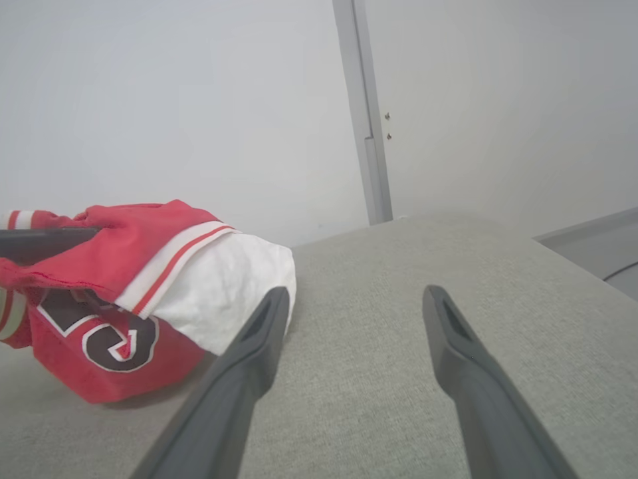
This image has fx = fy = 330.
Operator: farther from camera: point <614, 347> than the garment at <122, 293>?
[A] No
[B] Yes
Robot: B
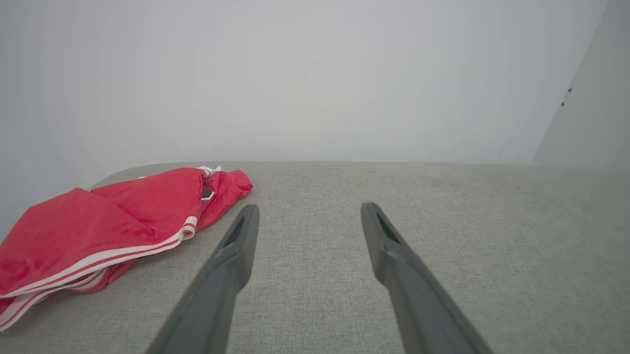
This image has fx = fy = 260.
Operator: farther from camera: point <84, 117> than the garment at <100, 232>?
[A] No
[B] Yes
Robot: B
